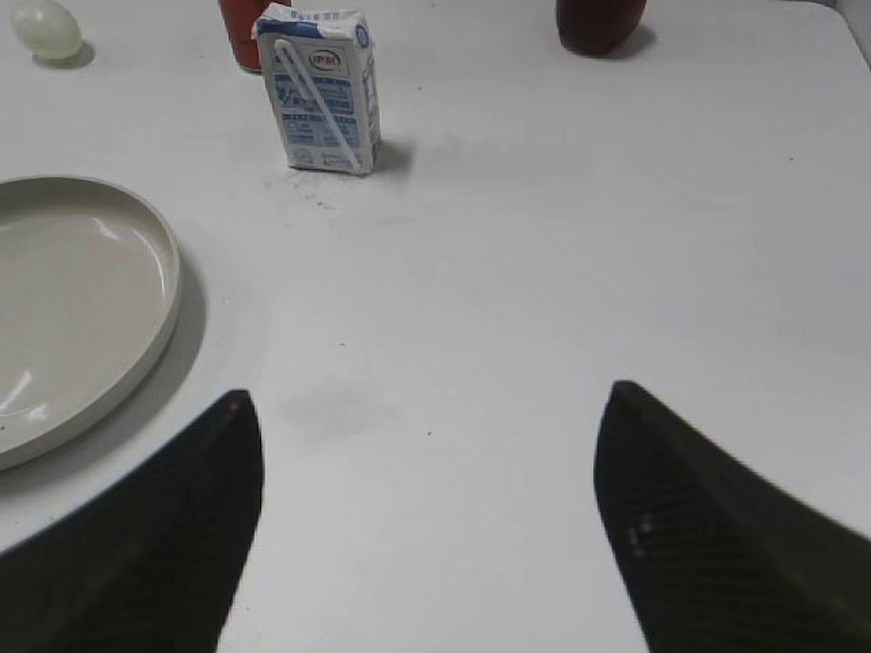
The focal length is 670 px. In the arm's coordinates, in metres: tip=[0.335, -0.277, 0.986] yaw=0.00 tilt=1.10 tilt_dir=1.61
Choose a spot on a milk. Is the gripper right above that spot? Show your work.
Milk: pixel (320, 91)
Where the gripper would land: below the picture
Offset right in the picture ≈ -0.073 m
Offset up in the picture ≈ 0.308 m
Picture right, in the arm's axes = (cos(yaw), sin(yaw)) = (cos(0.00), sin(0.00)) = (1.000, 0.000)
Picture up, in the arm's axes = (-sin(yaw), cos(yaw)) = (0.000, 1.000)
Move = offset right · picture right + offset up · picture up = -0.073 · (1.000, 0.000) + 0.308 · (0.000, 1.000) = (-0.073, 0.308) m
Goal = tip + move = (0.335, -0.277) + (-0.073, 0.308) = (0.262, 0.031) m
Distance to move = √((-0.073)² + 0.308²) = 0.317 m
Lined up (within 0.02 m)? 0.317 ≥ 0.02, so no
